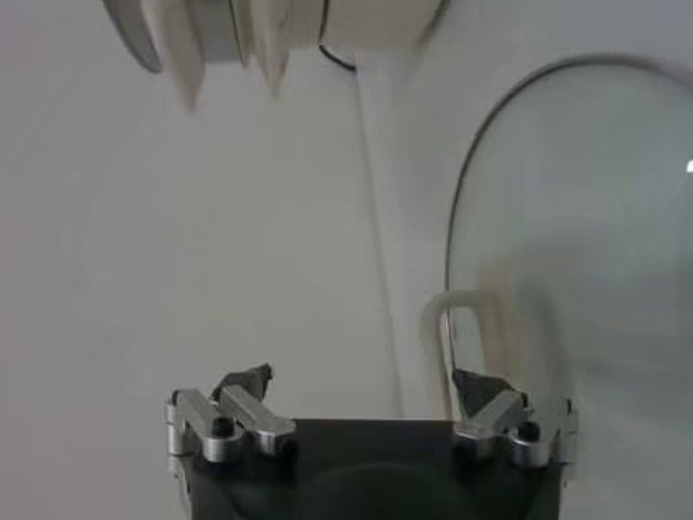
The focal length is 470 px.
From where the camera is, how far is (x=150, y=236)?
1.845 feet

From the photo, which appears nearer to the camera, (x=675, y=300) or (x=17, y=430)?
(x=675, y=300)

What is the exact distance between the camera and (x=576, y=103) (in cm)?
20.9

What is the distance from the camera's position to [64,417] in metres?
0.52

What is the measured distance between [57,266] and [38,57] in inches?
10.37

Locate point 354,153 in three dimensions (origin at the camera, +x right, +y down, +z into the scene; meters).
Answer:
(0.011, -0.141, 0.618)

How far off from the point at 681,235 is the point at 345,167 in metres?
0.48

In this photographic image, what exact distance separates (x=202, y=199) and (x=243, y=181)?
5.6 cm

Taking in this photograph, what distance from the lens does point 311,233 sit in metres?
0.59

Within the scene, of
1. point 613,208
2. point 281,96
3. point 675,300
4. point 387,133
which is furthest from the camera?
point 281,96

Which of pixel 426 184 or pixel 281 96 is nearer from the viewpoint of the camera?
pixel 426 184

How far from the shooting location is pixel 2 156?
55.0 cm

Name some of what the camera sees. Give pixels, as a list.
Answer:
- handle (435, 334)

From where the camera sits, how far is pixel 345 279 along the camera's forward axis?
59.2 cm

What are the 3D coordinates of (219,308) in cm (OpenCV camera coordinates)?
(-15.4, 5.9, 56.3)

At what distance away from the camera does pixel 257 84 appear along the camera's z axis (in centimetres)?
60.9

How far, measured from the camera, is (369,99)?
22.08 inches

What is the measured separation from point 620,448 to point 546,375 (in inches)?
2.19
